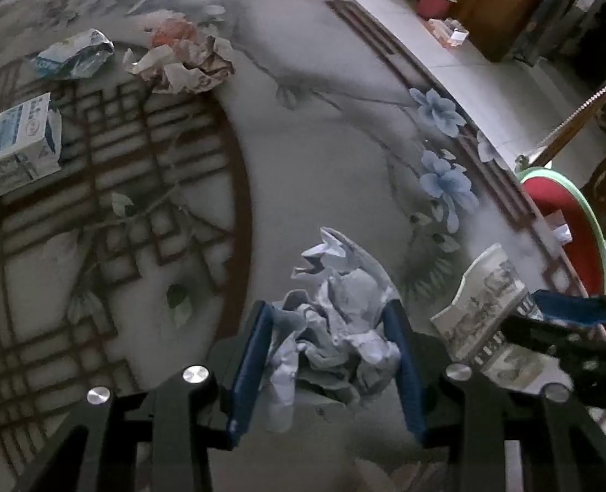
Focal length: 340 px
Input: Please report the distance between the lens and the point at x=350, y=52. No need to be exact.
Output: 31 centimetres
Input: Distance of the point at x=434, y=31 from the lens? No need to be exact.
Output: 173 centimetres
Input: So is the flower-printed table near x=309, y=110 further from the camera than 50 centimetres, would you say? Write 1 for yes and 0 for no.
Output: 0
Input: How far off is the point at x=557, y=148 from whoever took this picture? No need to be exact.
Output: 54 centimetres
